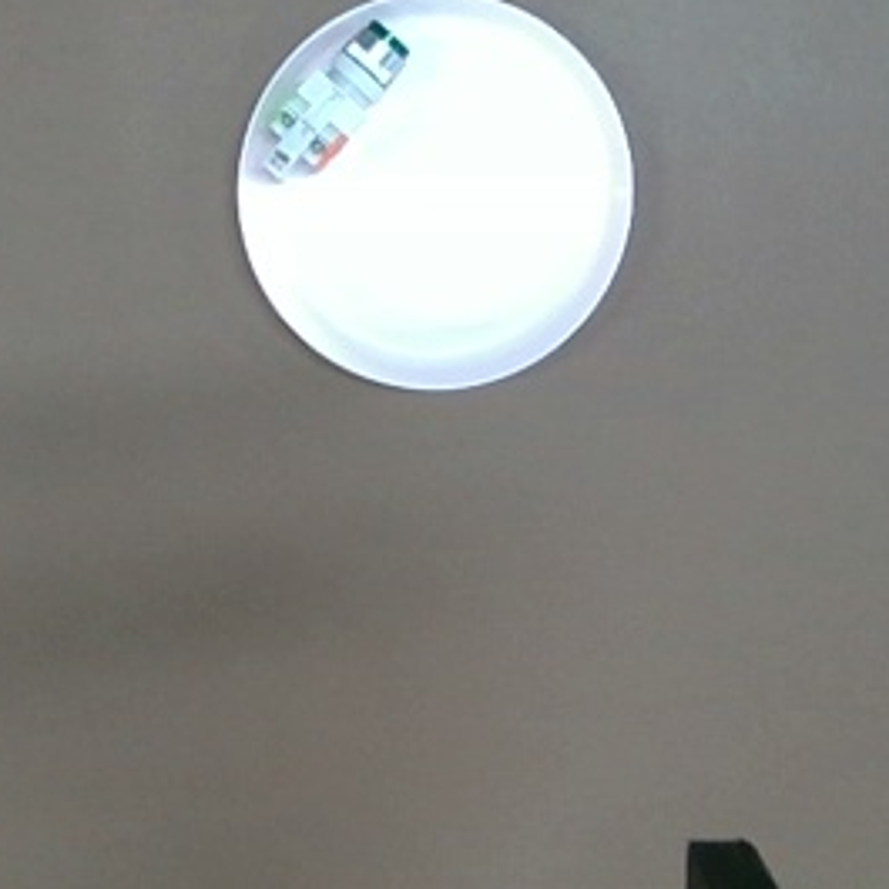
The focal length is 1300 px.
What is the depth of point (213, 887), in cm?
68.2
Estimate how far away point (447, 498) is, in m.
0.647
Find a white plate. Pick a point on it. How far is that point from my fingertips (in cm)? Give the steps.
Where the fingertips would meet: at (304, 870), depth ≈ 16.4 cm
White plate: at (454, 249), depth ≈ 62.3 cm
Forward = object depth - fingertip depth = 62.3 - 16.4 = 45.9 cm
Right of the fingertips ≈ 4.2 cm
Down from the fingertips ≈ -13.1 cm
Straight-line distance = √(forward² + right² + down²) = √(45.9² + 4.2² + (-13.1)²) = 47.9 cm
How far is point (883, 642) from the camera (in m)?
0.656
